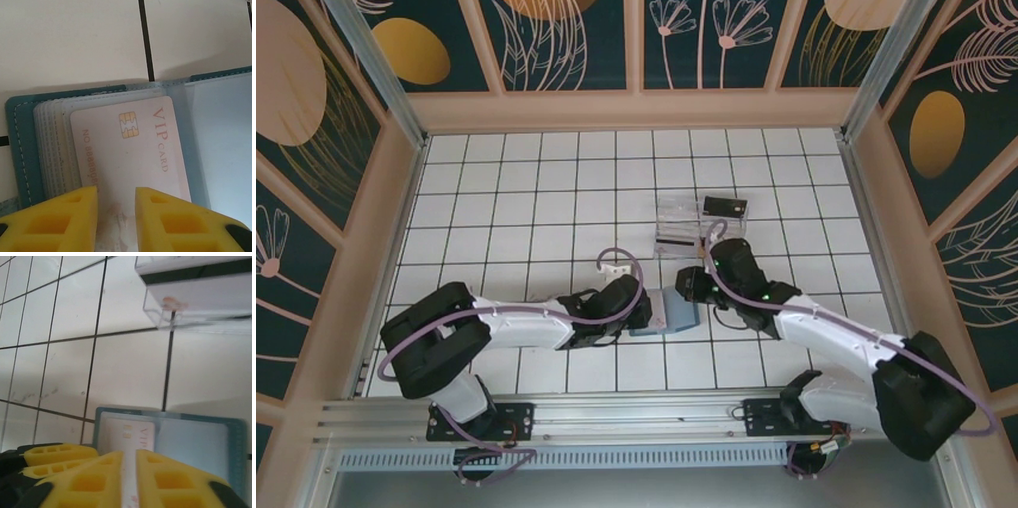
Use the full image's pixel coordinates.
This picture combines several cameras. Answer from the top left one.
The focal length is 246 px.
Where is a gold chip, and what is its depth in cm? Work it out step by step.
Position in the image: (128, 124)
Edge pixels: (126, 112), (130, 136)
Size in the image = √((130 − 126)² + (136 − 112)²) = 24 px
Actual size ≈ 1.1 cm
Distance from the camera = focal length × actual size ÷ size in the image = 246 × 1.1 ÷ 24 = 11.3 cm
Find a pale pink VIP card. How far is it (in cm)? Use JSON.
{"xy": [130, 150], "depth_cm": 11.3}
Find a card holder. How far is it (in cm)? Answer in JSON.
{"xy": [238, 145], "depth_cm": 13.1}
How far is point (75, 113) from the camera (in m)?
0.102
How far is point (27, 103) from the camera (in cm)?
10.2
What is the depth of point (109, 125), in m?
0.110
